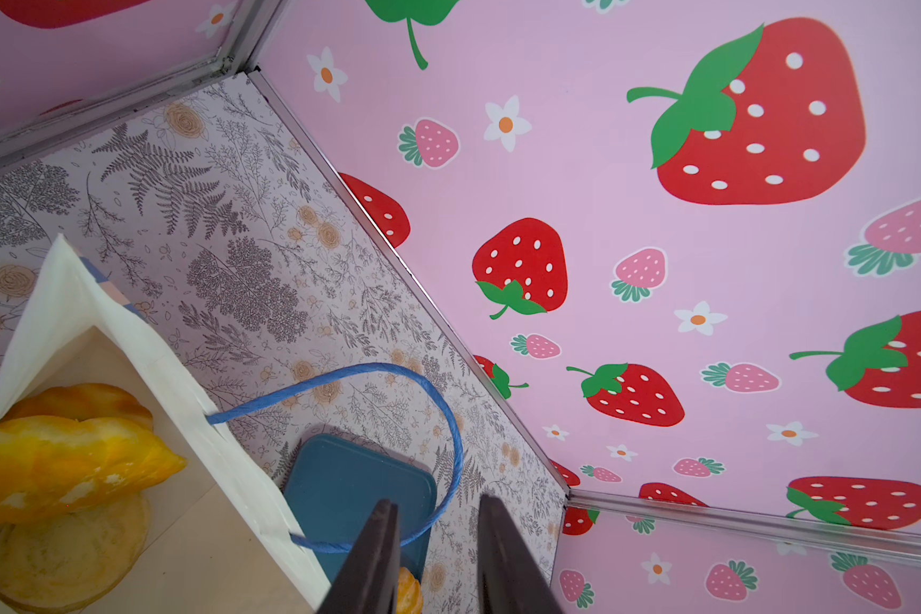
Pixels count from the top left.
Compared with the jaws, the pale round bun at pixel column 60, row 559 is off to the left.
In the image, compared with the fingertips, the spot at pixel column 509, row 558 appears lower.
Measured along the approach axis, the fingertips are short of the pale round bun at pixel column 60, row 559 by 9 cm.
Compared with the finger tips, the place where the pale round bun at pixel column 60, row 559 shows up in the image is lower.
